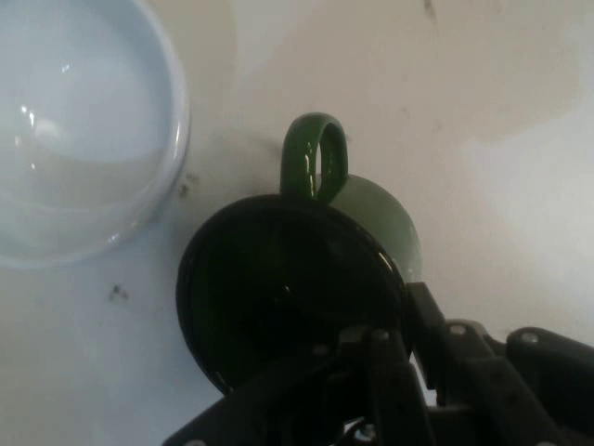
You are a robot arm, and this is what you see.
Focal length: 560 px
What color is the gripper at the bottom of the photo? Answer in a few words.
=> Black
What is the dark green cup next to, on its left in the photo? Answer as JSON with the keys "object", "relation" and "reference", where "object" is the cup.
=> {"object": "dark green cup", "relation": "next to", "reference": "white bowl"}
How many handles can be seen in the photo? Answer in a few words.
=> One handle
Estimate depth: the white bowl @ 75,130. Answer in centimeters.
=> The depth is 32.2 cm.
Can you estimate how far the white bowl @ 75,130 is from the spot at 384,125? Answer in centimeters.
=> About 17.4 cm apart.
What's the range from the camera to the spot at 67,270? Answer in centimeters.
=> The spot at 67,270 sits about 32.6 cm away.
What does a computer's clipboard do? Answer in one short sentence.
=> It temporarily holds copied or cut data so you can paste it elsewhere.
